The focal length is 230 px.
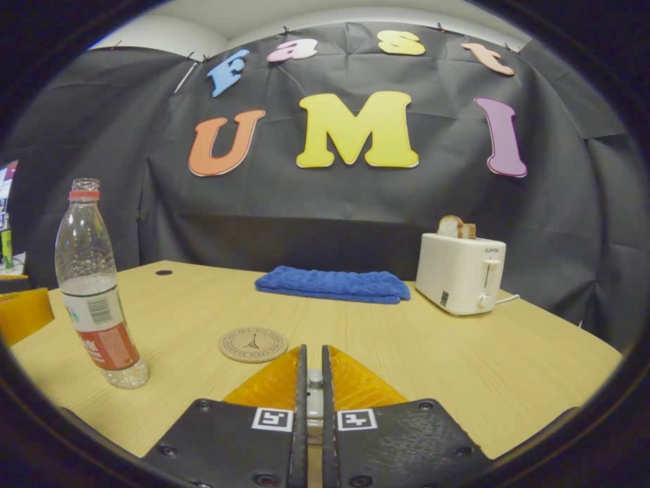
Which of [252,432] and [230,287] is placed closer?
[252,432]

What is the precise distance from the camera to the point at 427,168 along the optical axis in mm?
598

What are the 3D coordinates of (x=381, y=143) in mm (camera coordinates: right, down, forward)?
(171, -343, 629)

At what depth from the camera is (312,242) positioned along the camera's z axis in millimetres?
716

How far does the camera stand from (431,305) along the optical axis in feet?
1.54

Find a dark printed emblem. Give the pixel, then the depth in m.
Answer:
(253,344), 0.269 m

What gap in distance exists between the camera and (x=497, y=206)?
1.815ft

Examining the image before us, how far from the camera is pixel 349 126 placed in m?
0.65

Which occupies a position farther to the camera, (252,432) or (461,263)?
(461,263)

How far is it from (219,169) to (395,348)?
81.1cm

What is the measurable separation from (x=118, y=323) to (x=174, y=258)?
79.6 cm

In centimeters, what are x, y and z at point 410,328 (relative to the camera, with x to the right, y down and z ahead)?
(14.6, 15.7, 35.1)

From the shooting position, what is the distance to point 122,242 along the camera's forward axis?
0.67m

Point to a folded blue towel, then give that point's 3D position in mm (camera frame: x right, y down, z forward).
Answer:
(333, 284), at (22, 111, 560)

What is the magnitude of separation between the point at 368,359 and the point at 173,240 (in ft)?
2.93

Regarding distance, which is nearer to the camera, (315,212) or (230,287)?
(230,287)

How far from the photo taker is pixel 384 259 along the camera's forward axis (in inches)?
26.86

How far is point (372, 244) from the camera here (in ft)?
2.23

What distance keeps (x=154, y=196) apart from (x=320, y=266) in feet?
2.47
